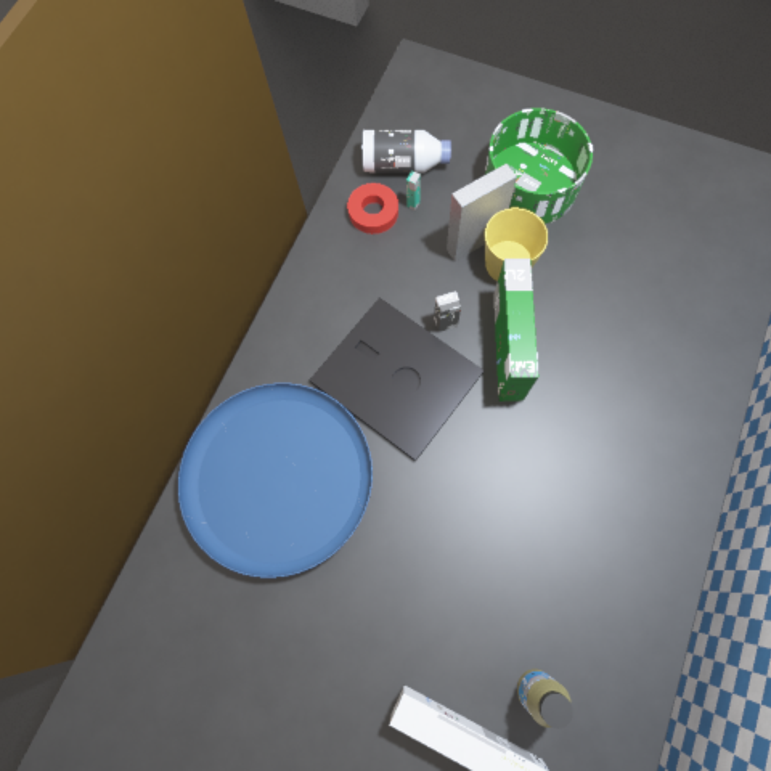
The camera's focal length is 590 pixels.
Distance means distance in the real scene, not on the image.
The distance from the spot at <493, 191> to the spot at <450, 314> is 0.154 m.
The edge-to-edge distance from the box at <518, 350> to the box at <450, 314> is 0.050 m.
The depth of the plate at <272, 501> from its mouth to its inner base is 0.021 m.
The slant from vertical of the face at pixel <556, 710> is 90 deg.
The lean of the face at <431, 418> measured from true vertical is 90 deg.
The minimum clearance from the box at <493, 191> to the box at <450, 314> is 0.077 m.
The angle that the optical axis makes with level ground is 72 deg.
